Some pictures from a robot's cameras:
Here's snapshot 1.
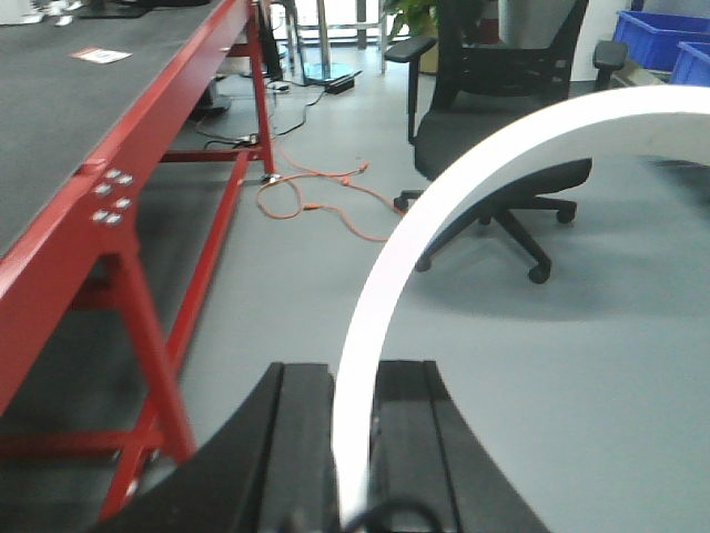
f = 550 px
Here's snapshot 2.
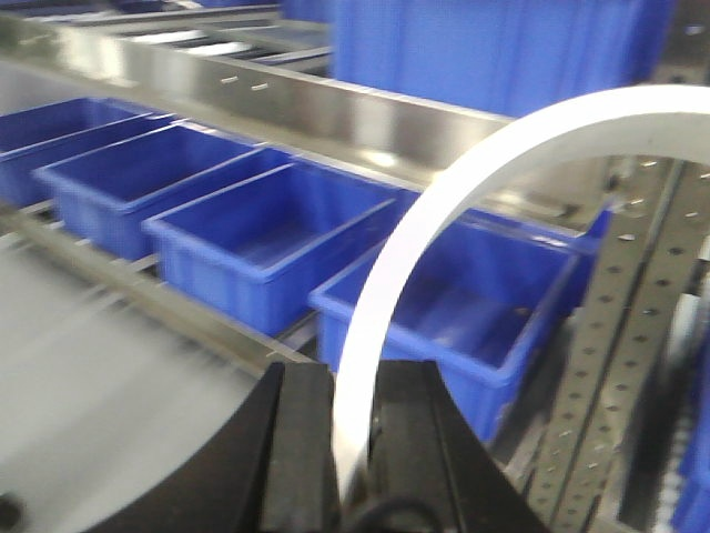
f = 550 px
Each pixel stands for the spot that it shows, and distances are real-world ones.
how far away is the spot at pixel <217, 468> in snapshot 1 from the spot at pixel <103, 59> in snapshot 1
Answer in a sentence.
They're about 1.29 m apart.

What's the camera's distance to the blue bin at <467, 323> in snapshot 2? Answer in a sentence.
I'd estimate 1.16 m.

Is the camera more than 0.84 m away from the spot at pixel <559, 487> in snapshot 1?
yes

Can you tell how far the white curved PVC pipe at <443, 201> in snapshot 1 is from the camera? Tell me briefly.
About 0.11 m from the camera.

